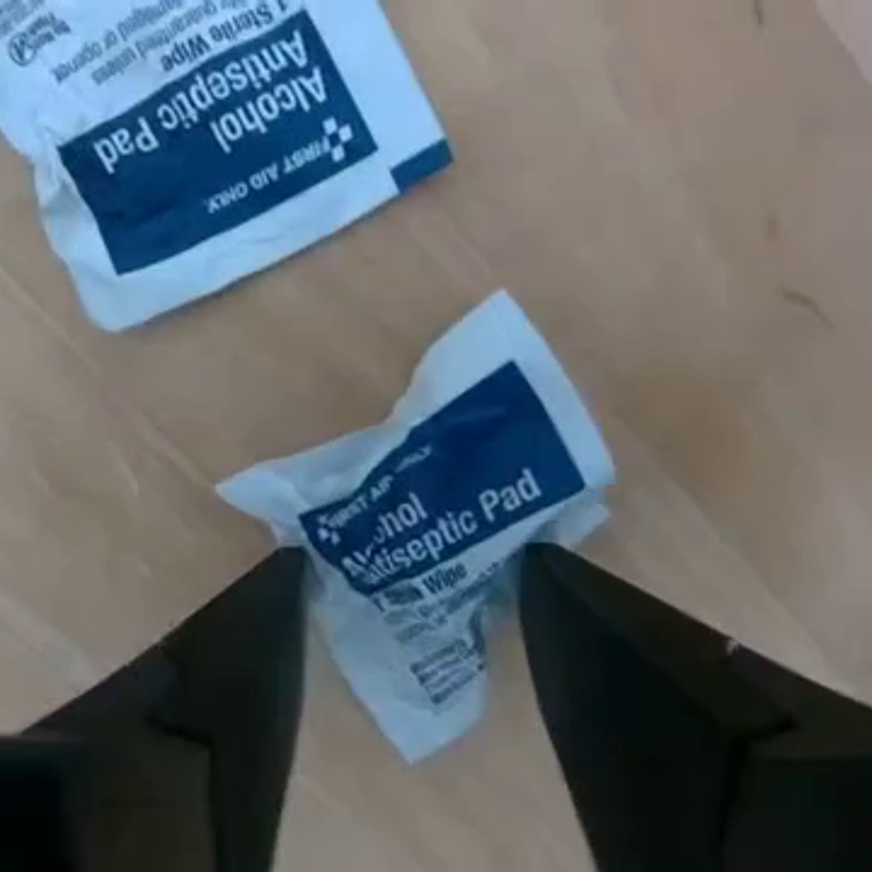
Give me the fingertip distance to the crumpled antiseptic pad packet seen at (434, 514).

1.7 cm

